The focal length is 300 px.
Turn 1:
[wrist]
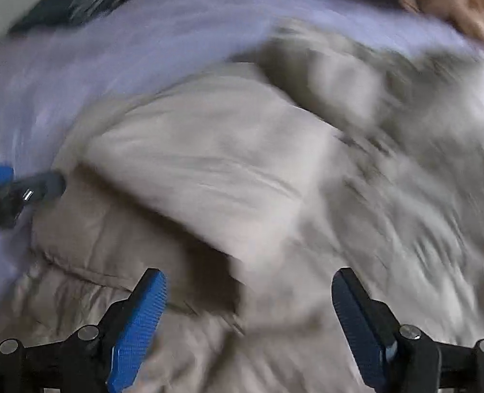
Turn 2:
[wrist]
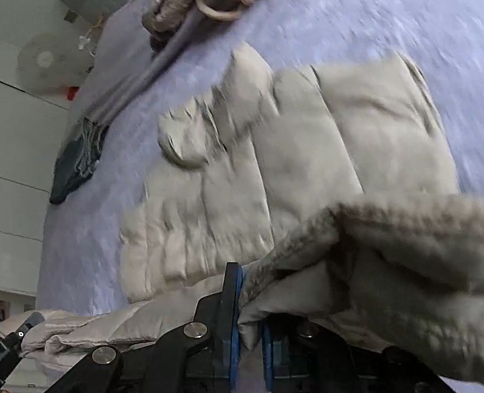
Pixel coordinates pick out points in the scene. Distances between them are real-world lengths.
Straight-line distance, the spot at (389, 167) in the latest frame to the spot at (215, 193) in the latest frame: 20.4 cm.
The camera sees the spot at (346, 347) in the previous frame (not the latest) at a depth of 15.6 cm.
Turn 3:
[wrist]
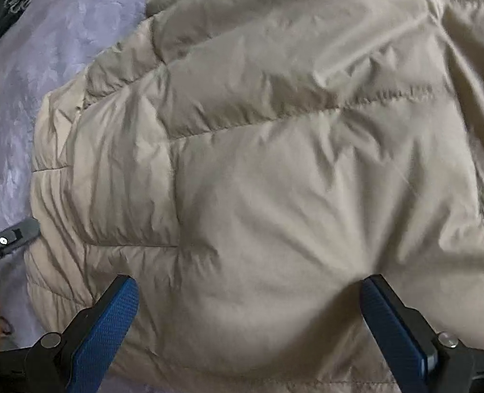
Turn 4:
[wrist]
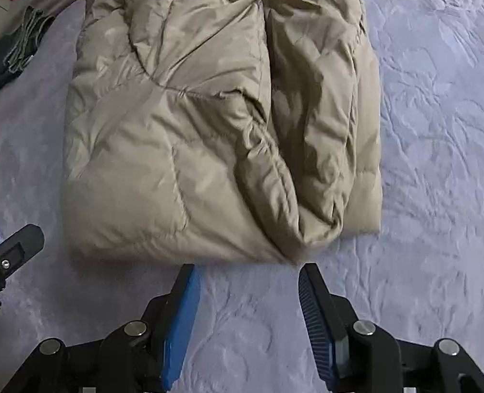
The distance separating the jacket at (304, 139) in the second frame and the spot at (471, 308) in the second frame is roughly 25.8 cm.
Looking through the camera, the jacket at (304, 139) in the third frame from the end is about 29.2 cm away.
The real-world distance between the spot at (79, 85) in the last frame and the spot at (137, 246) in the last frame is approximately 15.9 cm.
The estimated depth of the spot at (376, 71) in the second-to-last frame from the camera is 10.1 cm.
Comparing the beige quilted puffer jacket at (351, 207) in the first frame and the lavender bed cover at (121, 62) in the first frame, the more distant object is the lavender bed cover.
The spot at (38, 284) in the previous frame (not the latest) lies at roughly 21.9 cm from the camera.
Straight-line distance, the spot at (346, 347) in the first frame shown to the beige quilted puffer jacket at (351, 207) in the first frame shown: 10.3 cm.
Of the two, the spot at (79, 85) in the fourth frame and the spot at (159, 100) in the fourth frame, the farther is the spot at (79, 85) in the fourth frame.
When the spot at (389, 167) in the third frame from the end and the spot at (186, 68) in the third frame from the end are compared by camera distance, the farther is the spot at (186, 68) in the third frame from the end.
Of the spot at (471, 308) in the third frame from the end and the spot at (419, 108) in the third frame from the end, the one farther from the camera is the spot at (419, 108) in the third frame from the end.
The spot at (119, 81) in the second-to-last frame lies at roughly 17.8 cm from the camera.
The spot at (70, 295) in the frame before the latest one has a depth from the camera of 20.0 cm.
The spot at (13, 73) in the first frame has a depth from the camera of 37.0 cm.
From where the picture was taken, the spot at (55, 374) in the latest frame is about 5.6 cm away.
